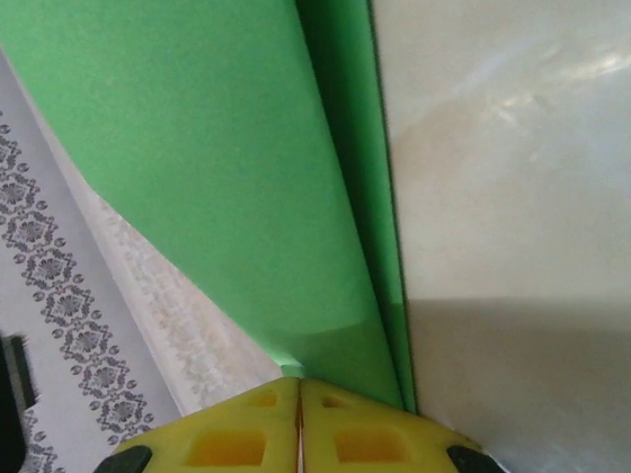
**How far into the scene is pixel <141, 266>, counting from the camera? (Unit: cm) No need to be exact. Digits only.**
31

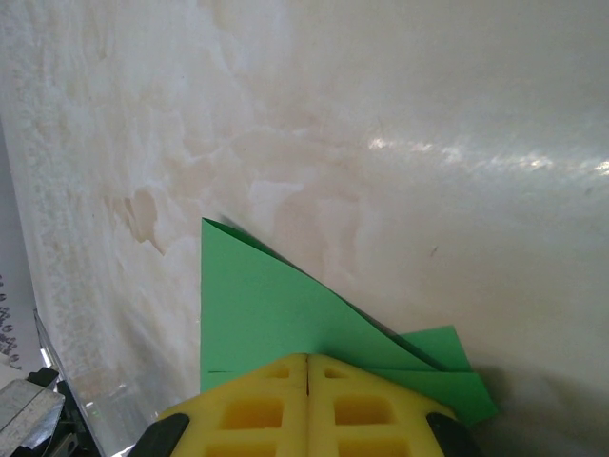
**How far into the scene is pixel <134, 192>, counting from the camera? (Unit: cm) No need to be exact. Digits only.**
17

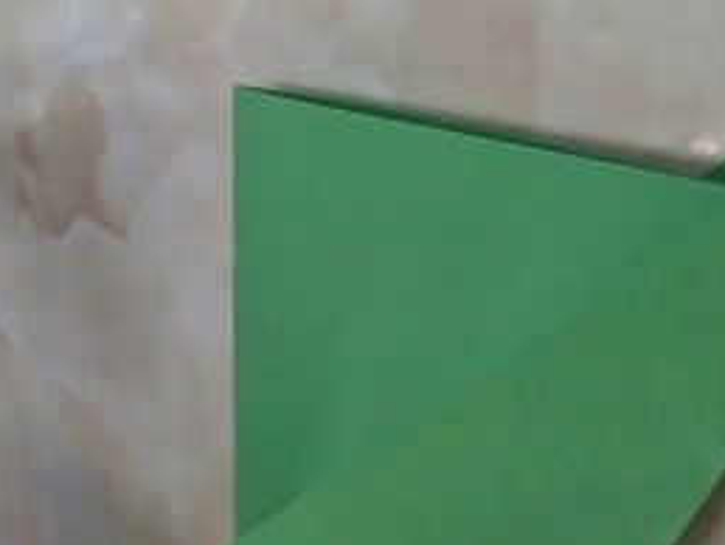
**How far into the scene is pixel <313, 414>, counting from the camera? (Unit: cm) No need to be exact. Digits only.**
15

